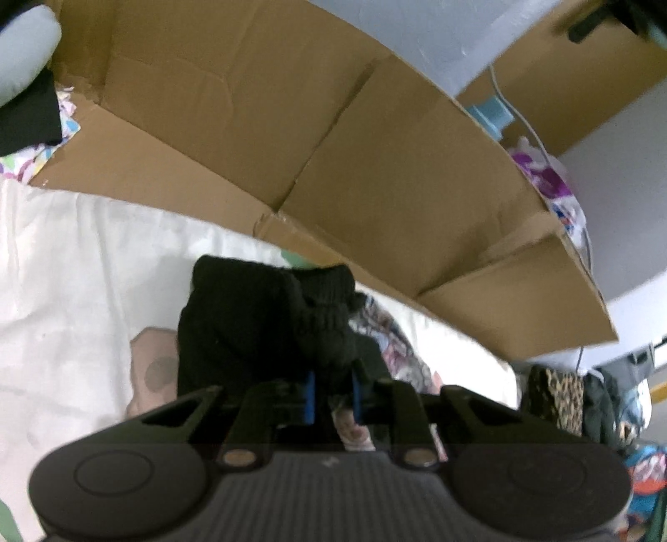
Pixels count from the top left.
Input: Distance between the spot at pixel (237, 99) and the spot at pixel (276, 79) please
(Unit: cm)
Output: Approximately 5.0 cm.
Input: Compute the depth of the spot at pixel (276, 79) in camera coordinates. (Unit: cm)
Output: It's about 23.5 cm away.
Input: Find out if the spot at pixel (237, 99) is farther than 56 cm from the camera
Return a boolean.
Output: false
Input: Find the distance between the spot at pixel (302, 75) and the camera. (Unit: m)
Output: Maybe 0.227 m.
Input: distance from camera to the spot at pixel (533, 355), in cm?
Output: About 39.6 cm.
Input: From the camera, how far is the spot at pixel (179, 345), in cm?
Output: Depth: 19.8 cm.
